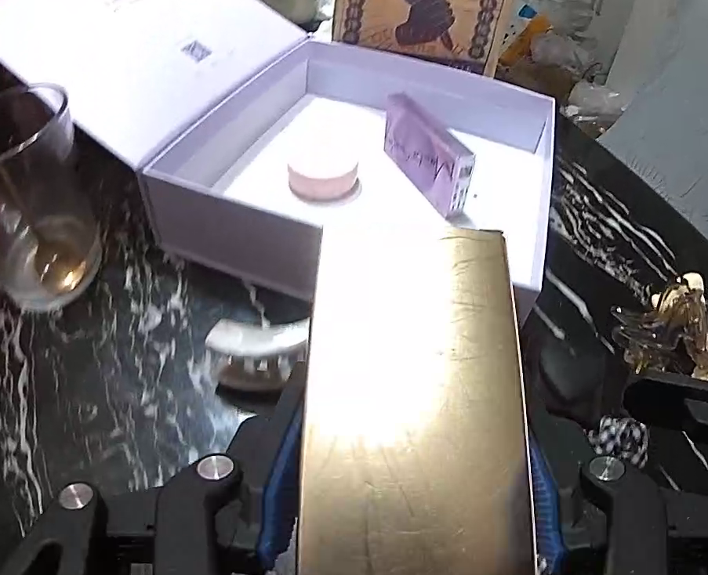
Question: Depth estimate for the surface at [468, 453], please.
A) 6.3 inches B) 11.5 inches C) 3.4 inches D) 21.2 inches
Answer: C)

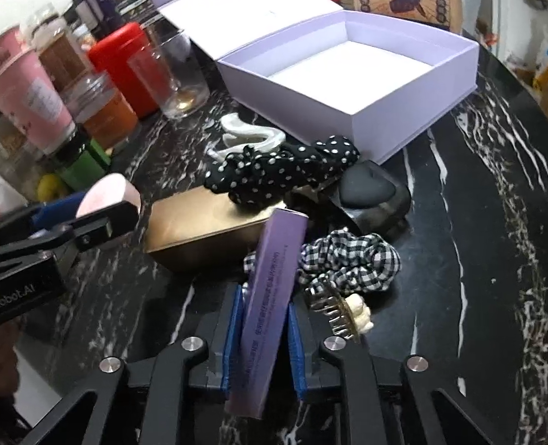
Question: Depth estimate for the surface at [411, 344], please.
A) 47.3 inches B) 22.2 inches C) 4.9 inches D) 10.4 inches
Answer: C)

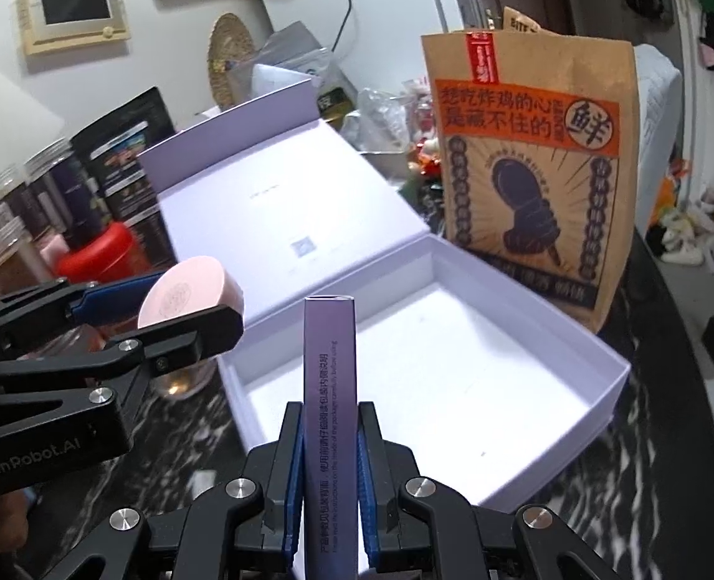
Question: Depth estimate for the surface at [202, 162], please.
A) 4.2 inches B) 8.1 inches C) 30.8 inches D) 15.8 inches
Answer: D)

